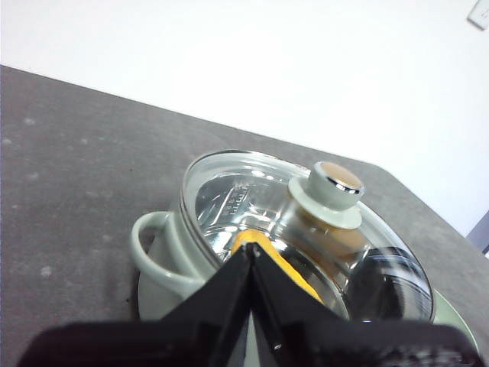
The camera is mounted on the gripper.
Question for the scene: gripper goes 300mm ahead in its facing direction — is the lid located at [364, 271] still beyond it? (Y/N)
N
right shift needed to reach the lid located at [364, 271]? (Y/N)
Y
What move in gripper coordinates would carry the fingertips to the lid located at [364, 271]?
right by 119mm / down by 141mm / forward by 193mm
